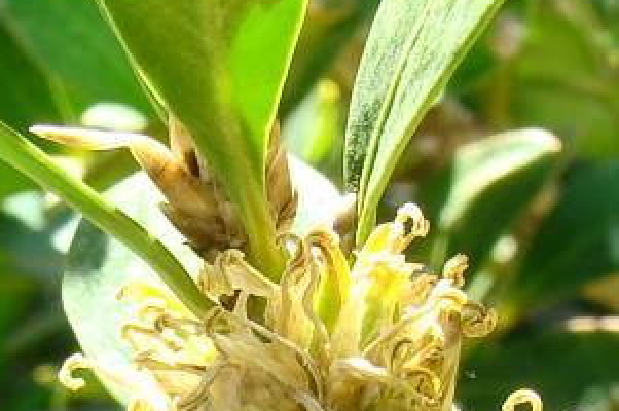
how far is the spot at pixel (212,249) from the dried flower part @ (305,358) in real life
In mm, please. A rough figure will do.
My estimate is 5 millimetres.
For this image, is the dried flower part @ (305,358) less than 58 millimetres away from the camera? Yes or no?
no
Could you check if the spot at pixel (299,282) is closer to the camera than 65 millimetres? Yes or no?
no
What's the distance from my viewpoint to the spot at pixel (235,266)? In mm, please. A rough figure will do.
It's about 92 millimetres away.
How far from the camera would you say the spot at pixel (194,179) is? In mm, please. A rough figure will do.
Around 94 millimetres.
